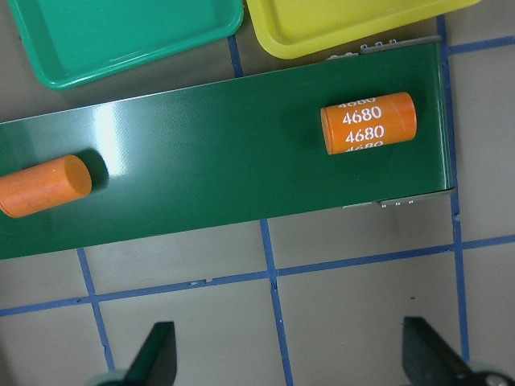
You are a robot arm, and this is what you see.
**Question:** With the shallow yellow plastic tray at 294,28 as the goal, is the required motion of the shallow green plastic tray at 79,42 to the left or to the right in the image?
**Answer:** right

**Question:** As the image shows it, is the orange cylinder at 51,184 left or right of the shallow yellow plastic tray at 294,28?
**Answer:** left

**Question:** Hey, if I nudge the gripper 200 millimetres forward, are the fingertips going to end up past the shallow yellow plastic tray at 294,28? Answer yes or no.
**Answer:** No.

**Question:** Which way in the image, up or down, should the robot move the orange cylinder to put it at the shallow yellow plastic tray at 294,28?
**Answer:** up

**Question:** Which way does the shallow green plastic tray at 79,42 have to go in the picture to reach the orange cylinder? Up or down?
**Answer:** down

